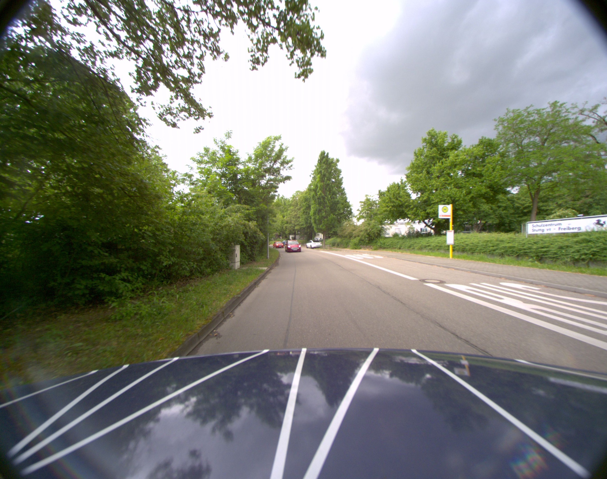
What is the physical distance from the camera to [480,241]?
13.2 metres

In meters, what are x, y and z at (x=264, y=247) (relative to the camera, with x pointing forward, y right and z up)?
(17.29, -3.26, -0.47)

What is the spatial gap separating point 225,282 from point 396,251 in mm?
18741

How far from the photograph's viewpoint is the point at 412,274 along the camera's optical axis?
377 inches

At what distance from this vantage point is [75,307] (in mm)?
4136

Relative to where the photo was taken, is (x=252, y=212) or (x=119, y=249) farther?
(x=252, y=212)

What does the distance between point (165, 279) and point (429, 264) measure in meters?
12.6

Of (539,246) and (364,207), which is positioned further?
(364,207)

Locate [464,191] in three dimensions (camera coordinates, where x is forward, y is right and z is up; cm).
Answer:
(1715, 1284, 404)

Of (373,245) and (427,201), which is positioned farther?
(373,245)

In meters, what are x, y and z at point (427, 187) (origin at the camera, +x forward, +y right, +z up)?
(18.58, 10.73, 4.76)

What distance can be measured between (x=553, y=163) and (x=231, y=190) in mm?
23429

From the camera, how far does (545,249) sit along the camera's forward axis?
928 centimetres

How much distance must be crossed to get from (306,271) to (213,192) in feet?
19.5

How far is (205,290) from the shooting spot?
595 cm

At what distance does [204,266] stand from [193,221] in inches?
67.4

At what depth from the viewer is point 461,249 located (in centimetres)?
1401

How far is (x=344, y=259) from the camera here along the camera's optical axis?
17457mm

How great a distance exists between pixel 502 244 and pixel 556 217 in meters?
44.3

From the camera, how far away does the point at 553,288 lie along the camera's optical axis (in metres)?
6.13

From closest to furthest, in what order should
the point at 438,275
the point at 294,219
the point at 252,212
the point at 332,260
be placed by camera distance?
1. the point at 438,275
2. the point at 252,212
3. the point at 332,260
4. the point at 294,219

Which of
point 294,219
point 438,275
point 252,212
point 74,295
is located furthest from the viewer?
point 294,219

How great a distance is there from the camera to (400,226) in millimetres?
77052
